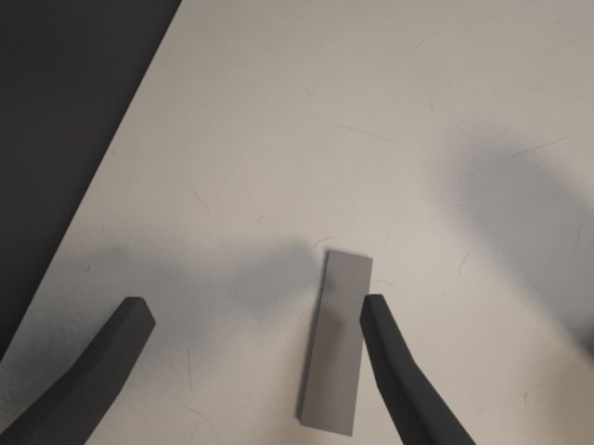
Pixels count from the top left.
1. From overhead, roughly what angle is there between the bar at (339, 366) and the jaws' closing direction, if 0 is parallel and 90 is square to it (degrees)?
78°
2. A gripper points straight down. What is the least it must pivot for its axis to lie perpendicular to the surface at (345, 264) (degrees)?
0°
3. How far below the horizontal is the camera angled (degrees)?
74°
